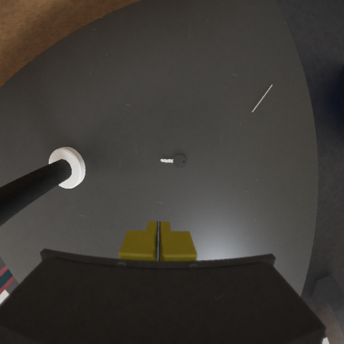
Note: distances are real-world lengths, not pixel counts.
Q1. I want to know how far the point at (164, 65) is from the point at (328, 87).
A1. 146.1 cm

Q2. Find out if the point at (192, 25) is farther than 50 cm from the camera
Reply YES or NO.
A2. NO

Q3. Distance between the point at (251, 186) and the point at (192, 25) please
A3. 31.5 cm

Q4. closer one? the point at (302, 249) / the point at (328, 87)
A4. the point at (302, 249)

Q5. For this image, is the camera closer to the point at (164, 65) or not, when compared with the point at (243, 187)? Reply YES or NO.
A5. YES

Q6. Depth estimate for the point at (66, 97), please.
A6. 33.8 cm

